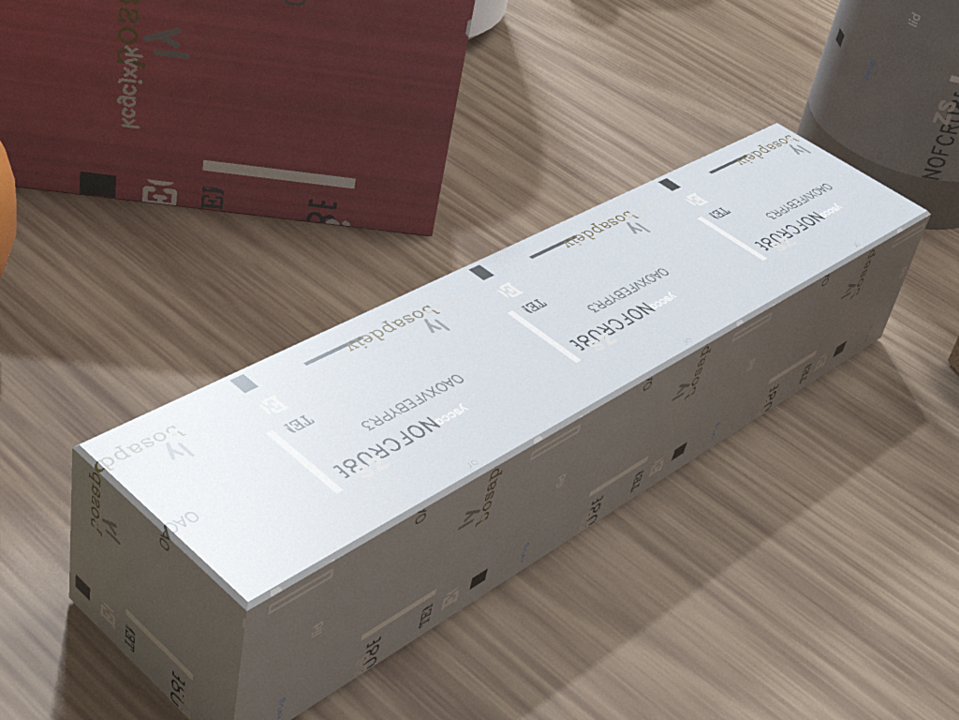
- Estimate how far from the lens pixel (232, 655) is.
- 25.2 cm.
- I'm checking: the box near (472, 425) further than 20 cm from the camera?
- Yes.
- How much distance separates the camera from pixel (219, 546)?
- 25.2 cm.
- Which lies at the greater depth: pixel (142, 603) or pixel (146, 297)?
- Pixel (146, 297).
